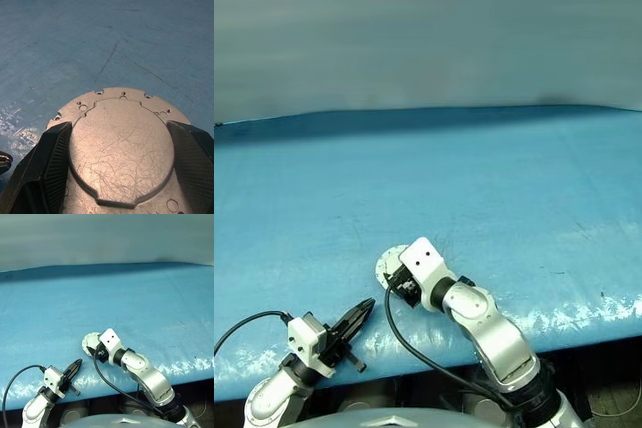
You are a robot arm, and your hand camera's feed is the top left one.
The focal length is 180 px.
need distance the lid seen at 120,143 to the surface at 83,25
229 millimetres

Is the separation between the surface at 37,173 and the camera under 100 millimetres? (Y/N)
Y

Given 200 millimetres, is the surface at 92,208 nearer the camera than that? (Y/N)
Y

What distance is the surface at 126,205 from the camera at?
75 millimetres

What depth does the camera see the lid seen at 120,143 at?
94 millimetres

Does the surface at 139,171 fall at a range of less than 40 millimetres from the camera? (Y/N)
N

